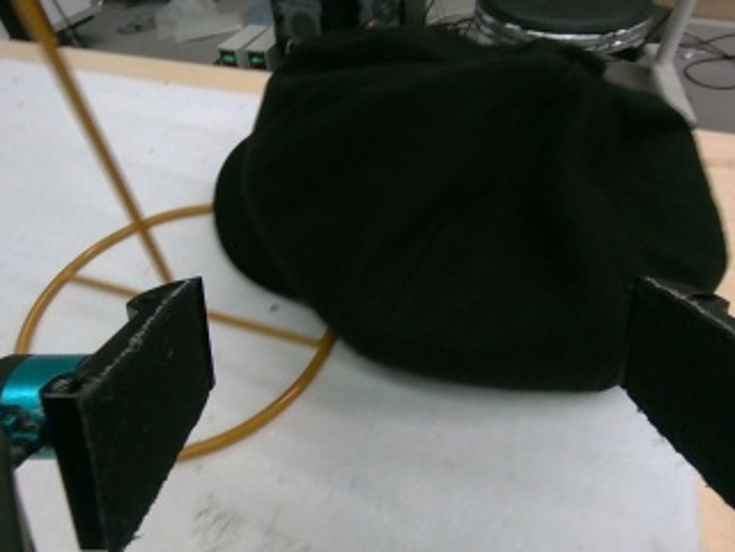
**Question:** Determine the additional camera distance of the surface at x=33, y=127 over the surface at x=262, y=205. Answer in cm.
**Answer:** 17.5 cm

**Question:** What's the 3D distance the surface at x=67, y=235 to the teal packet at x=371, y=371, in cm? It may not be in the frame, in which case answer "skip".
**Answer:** skip

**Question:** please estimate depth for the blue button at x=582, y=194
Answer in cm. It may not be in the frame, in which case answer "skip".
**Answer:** skip

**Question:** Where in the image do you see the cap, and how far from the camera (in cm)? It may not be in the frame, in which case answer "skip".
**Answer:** x=485, y=194, 19.3 cm

